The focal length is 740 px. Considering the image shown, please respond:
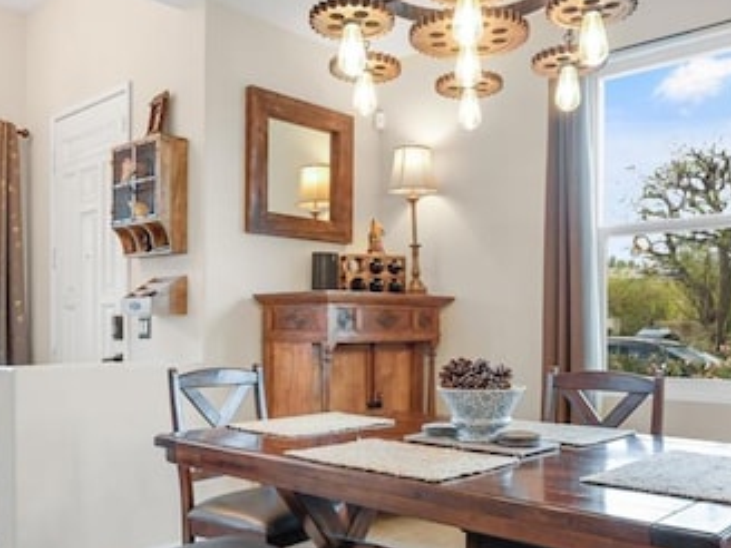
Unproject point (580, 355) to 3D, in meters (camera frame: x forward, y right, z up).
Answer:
(3.50, 1.04, -0.40)

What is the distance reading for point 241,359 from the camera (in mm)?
3927

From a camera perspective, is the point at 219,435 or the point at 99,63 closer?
the point at 219,435

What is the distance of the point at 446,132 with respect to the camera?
4372 millimetres

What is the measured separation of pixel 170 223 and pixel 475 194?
5.50ft

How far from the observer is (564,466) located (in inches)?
70.4

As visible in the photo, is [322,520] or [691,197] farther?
[691,197]

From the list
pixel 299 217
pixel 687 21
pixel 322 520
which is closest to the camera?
pixel 322 520

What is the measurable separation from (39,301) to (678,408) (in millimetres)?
4130

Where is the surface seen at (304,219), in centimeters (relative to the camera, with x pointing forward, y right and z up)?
(426, -35, 30)

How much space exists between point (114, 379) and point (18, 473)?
1.85 ft

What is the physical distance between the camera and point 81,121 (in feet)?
15.7

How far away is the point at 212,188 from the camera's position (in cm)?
384

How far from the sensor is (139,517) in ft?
11.3

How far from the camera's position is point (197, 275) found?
3.83 metres

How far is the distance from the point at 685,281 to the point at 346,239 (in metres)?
1.94

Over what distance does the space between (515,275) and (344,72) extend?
217 centimetres

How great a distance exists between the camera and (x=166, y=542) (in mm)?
3534

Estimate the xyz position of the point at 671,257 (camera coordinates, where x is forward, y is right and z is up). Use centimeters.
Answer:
(353, 148, 7)

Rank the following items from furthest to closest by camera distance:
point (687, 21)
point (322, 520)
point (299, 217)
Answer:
point (299, 217) > point (687, 21) > point (322, 520)

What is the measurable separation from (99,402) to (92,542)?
2.08ft

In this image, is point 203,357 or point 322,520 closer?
point 322,520

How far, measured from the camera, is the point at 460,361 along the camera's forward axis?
2138 mm
